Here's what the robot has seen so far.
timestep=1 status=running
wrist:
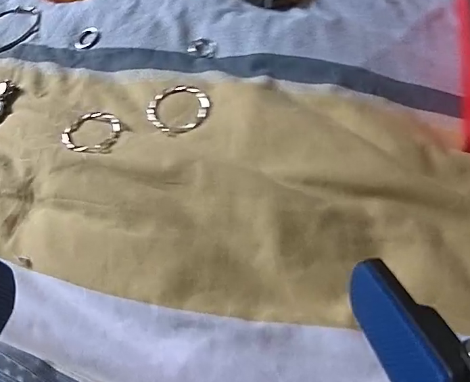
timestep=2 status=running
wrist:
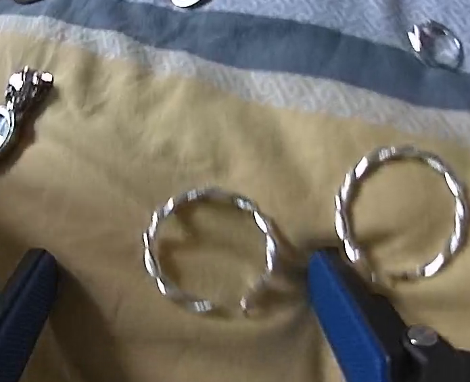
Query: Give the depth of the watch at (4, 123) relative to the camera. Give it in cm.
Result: 14.7
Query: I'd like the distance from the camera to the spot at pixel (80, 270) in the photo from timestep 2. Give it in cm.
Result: 11.7
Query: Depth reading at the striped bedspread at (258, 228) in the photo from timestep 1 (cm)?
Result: 22.3
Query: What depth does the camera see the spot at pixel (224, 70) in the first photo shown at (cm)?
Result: 29.3
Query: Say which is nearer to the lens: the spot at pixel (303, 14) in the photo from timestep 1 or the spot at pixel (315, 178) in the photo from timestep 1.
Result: spot at pixel (315, 178) in the photo from timestep 1
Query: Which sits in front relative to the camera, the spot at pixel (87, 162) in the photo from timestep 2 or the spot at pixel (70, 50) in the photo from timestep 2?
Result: spot at pixel (87, 162) in the photo from timestep 2
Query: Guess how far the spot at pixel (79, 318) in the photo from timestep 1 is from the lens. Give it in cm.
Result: 19.6
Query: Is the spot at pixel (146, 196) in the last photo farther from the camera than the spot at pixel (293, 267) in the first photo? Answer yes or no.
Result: no
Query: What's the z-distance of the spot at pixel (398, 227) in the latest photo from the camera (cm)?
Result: 11.0
